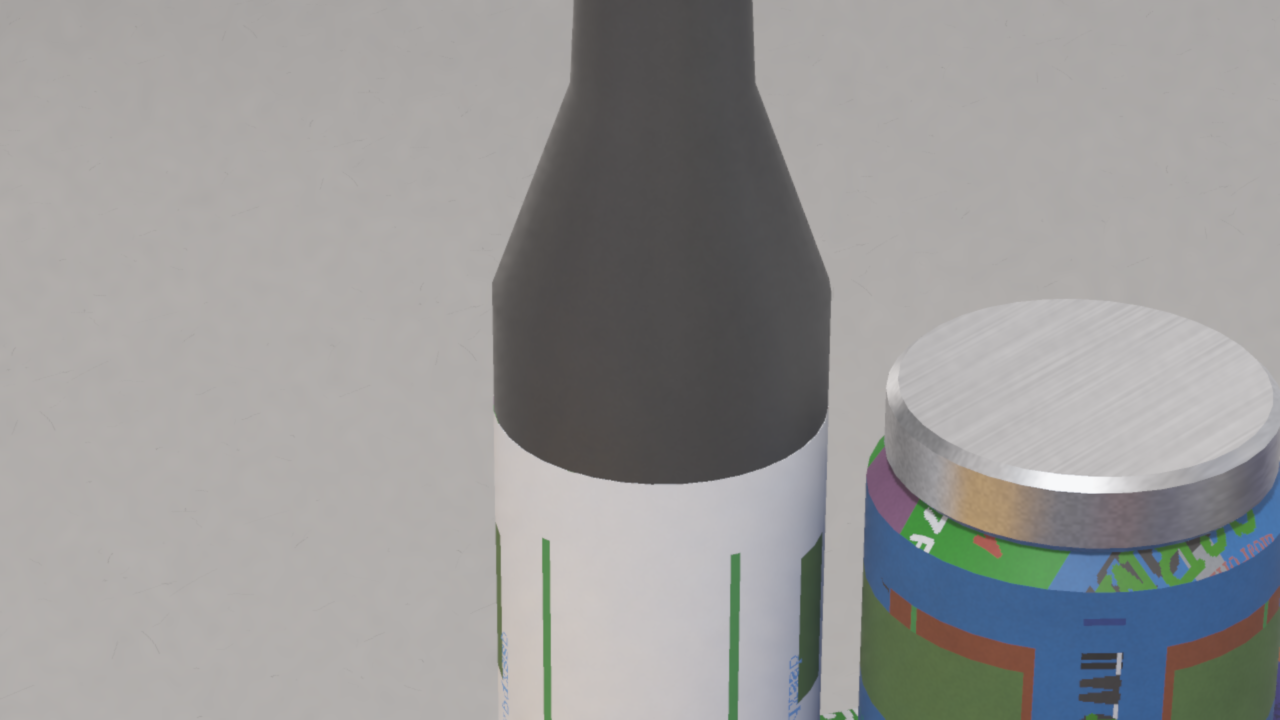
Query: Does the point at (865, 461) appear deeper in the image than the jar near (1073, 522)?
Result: yep
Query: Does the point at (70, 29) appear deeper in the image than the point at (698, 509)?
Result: yep
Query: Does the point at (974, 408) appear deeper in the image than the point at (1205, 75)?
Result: nope
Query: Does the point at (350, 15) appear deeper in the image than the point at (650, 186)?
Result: yep
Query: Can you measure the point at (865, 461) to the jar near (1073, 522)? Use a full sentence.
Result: The Euclidean distance from the point at (865, 461) to the jar near (1073, 522) measures 2.0 meters.
